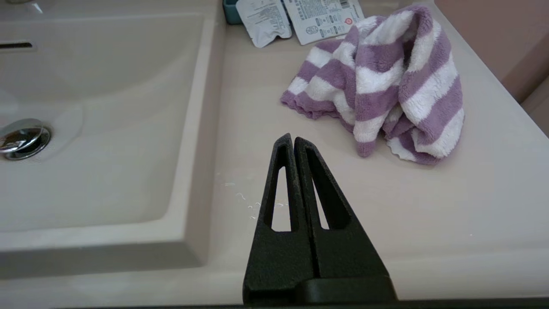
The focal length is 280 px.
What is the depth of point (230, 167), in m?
0.302
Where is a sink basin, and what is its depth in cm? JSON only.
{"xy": [111, 75], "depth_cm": 42.4}
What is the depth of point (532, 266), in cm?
22.5
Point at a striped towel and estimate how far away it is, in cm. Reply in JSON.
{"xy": [376, 80], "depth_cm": 26.4}
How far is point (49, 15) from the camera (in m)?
0.395
